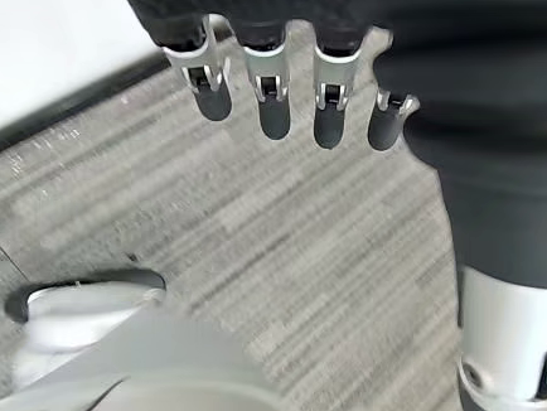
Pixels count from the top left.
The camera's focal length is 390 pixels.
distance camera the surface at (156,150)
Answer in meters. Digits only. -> 0.636
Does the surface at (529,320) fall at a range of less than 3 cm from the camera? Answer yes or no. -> No.
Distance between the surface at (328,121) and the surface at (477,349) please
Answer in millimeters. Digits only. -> 130
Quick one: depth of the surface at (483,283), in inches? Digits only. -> 2.5
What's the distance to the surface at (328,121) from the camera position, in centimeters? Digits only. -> 18.0
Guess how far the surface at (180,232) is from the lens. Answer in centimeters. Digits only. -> 61.7
